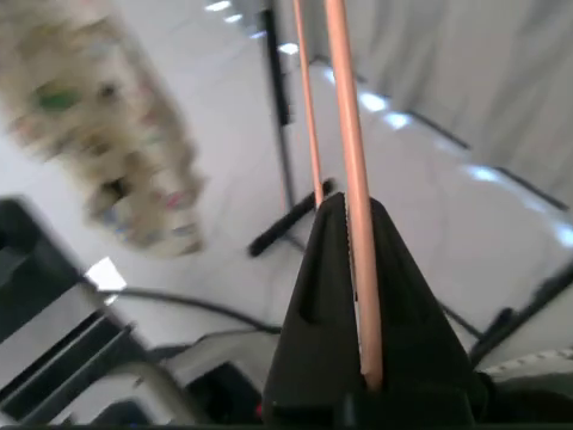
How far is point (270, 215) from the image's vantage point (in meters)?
1.407

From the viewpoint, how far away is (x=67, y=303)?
492 mm

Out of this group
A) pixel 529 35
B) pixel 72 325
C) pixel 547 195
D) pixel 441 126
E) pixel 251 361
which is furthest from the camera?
pixel 441 126

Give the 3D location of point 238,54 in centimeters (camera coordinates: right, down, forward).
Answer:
(-23.6, -79.3, 192.8)

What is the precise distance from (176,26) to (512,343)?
7.003 feet

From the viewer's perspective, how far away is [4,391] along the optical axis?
0.443 metres

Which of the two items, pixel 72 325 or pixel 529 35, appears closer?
pixel 72 325

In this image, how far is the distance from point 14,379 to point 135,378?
0.131 metres

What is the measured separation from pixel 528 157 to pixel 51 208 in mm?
1736

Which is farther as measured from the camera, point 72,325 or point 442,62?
point 442,62

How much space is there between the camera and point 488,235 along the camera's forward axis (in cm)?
126.9

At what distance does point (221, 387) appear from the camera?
0.866 metres

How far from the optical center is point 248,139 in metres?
1.622

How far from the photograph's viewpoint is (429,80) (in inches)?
57.40

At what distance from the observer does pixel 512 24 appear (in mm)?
1083

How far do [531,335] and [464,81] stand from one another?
0.880 meters

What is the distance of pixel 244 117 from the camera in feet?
5.546

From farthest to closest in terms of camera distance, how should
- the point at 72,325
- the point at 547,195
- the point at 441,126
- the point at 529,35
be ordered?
the point at 441,126 → the point at 547,195 → the point at 529,35 → the point at 72,325

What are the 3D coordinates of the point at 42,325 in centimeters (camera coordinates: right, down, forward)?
(-29.1, 13.2, 48.0)

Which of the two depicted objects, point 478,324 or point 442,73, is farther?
point 442,73

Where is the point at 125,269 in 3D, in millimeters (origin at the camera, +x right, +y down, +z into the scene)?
(-535, 183, 1334)

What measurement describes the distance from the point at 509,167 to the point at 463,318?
0.604 metres

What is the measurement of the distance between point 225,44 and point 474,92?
1.251 metres
